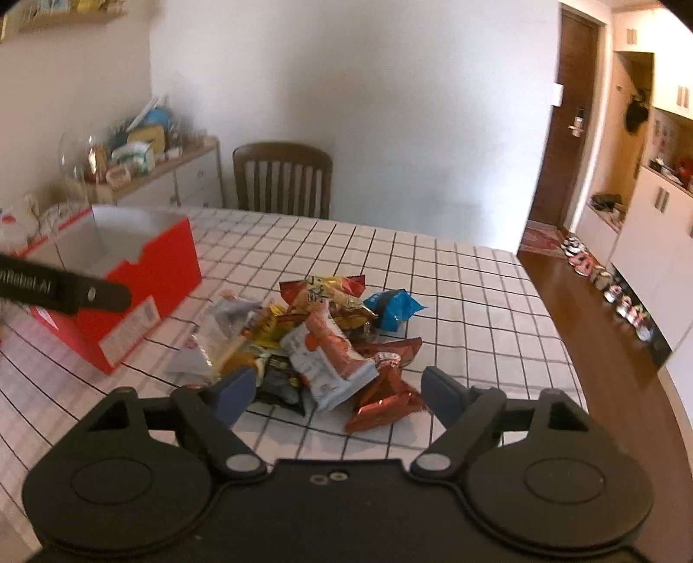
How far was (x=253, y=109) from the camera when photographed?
1.044 m

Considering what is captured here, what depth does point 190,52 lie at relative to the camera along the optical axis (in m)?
0.906

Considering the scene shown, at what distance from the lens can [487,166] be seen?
3.317ft

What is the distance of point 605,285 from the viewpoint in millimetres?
1712

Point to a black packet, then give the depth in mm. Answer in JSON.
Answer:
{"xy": [280, 381], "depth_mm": 282}

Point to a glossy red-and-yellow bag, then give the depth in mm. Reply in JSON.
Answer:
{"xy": [321, 295], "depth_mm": 328}

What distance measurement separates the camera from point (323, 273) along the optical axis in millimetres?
470

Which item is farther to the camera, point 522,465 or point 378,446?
point 378,446

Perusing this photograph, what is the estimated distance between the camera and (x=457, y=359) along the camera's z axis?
0.344 m

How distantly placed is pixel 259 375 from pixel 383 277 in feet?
0.820

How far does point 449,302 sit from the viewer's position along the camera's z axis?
0.425 m

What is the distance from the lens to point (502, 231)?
3.756 ft

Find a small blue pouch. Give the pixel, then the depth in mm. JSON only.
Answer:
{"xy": [390, 310], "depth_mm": 346}

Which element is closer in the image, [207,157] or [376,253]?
[376,253]

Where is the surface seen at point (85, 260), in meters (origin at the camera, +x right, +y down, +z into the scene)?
(-0.466, -0.064, 0.451)

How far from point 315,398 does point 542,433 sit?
23.6cm

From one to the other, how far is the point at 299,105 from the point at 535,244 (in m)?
2.051

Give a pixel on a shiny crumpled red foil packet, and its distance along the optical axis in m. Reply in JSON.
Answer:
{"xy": [386, 390], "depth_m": 0.263}

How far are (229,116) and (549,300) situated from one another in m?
1.966

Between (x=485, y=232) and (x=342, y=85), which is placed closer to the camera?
(x=342, y=85)

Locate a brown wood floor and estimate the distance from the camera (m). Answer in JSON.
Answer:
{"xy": [607, 347], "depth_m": 1.353}

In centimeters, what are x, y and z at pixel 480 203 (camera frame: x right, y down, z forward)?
(53.0, -34.7, 110.2)
